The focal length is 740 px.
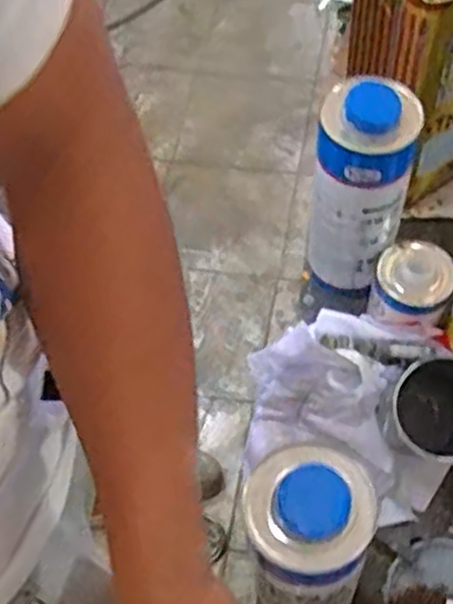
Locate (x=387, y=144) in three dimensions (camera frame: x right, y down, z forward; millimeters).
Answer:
(127, -121, 596)

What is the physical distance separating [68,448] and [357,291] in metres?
0.358

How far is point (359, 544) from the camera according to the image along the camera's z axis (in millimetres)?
419

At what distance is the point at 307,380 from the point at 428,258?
16.9 cm

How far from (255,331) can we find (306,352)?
93.1 cm

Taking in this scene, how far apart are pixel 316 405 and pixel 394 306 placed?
121 millimetres

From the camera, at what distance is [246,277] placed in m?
1.680

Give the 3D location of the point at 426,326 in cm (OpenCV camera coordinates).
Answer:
(18.9, 2.5, 69.1)

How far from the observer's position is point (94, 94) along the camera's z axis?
33.8 centimetres

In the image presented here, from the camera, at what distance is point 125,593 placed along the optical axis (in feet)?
1.282

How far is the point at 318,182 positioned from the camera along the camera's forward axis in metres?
0.654

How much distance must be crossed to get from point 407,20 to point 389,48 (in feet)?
0.123

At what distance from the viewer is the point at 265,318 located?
5.152 feet

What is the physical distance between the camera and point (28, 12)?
0.294m

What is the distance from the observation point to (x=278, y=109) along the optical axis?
203.6 centimetres

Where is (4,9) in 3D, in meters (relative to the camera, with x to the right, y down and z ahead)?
(-0.077, -0.101, 0.288)

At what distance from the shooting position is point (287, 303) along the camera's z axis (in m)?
1.631
